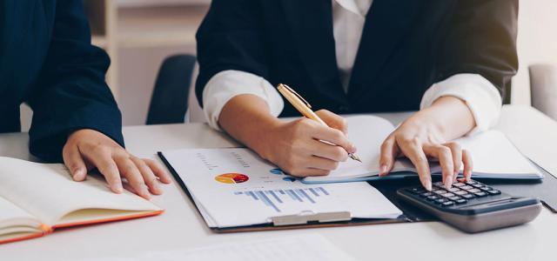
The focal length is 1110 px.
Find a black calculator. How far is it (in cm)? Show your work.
Pixel: (472, 204)
Edges: (397, 194), (538, 213)
Size in pixels = √((538 - 397)² + (213 - 194)²) = 142 px
Physical size ≈ 15.0 cm
Depth = focal length × physical size / size in pixels = 1110 × 15.0 / 142 = 117.3 cm
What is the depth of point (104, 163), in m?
1.239
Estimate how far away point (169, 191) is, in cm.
125.5
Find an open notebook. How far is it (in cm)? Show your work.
Pixel: (479, 147)
Edges: (304, 178), (542, 175)
Size in pixels = √((542 - 304)² + (178 - 175)²) = 238 px
Physical size ≈ 29.4 cm
Depth = focal length × physical size / size in pixels = 1110 × 29.4 / 238 = 137.1 cm
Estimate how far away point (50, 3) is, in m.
1.483
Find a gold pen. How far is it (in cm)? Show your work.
Pixel: (305, 108)
Edges: (278, 84), (361, 161)
Size in pixels = √((361 - 278)² + (161 - 84)²) = 113 px
Physical size ≈ 13.3 cm
Depth = focal length × physical size / size in pixels = 1110 × 13.3 / 113 = 130.6 cm
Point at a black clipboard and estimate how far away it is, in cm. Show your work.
Pixel: (390, 193)
Edges: (198, 210), (553, 190)
Size in pixels = √((553 - 198)² + (210 - 190)²) = 356 px
Physical size ≈ 40.8 cm
Depth = focal length × physical size / size in pixels = 1110 × 40.8 / 356 = 127.2 cm
